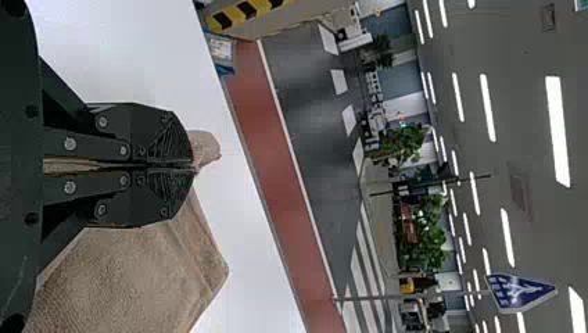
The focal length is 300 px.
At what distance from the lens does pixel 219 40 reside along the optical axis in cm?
191.7

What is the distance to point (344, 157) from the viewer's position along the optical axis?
5720 mm

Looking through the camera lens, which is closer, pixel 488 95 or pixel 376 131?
pixel 488 95

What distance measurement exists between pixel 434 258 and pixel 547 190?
6.55 m

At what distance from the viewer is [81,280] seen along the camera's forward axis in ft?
0.70

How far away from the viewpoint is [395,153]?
846.2 centimetres

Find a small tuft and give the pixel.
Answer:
[207,149]

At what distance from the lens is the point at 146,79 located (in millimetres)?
332

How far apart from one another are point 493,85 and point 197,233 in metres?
6.06

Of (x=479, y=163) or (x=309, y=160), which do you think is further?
(x=479, y=163)

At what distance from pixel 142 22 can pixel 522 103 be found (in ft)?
16.61

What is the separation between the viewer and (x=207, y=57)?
17.53 inches

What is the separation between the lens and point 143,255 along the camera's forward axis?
26.6 cm

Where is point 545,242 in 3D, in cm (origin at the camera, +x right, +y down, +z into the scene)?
(355.3, 108.7, 419.8)

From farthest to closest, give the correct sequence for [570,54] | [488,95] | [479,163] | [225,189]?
[479,163]
[488,95]
[570,54]
[225,189]

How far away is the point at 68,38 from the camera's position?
260 mm

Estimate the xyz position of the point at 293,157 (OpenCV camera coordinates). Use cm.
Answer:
(-0.9, -8.1, 316.3)

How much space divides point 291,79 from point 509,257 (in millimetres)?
5607
